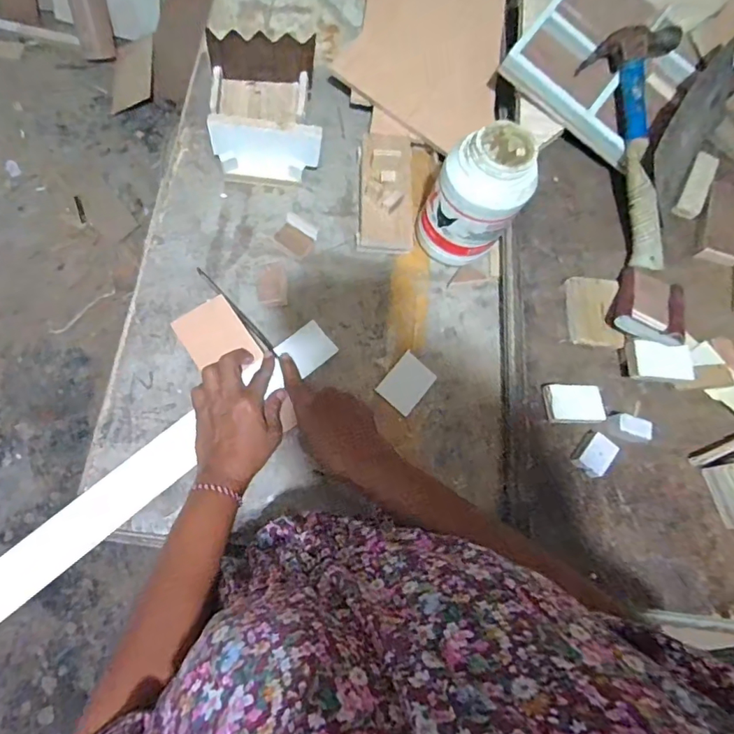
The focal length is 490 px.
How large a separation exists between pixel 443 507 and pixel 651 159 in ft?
1.513

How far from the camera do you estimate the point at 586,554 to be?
49.3 centimetres

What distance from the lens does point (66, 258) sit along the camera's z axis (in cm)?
142.5

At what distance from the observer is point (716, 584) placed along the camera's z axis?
1.658ft

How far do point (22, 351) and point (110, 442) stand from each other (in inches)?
42.44

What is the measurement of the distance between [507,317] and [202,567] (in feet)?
1.398

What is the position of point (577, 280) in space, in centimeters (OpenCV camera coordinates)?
(22.8, -9.7, 57.6)

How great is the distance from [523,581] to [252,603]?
0.515 feet

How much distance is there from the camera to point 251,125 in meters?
0.571

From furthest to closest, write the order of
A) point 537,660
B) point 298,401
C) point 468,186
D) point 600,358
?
point 600,358 > point 468,186 > point 298,401 > point 537,660

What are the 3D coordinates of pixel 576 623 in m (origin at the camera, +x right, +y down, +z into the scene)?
(0.105, 0.131, 0.272)

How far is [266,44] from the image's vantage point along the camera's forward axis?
22.61 inches

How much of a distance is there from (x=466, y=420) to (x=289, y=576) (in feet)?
0.974

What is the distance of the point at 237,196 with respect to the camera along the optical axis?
2.015ft

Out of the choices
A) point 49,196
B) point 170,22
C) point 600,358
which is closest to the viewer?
point 600,358

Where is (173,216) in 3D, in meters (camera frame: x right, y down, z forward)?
(-0.246, -0.190, 0.585)

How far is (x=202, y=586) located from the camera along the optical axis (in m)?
0.360

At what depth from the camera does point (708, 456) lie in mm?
530

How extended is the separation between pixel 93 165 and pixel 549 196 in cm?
154.7

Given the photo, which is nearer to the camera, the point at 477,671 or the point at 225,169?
the point at 477,671

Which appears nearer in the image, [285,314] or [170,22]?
[285,314]

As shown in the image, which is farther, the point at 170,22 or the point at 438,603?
the point at 170,22

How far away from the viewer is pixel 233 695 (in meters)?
0.228
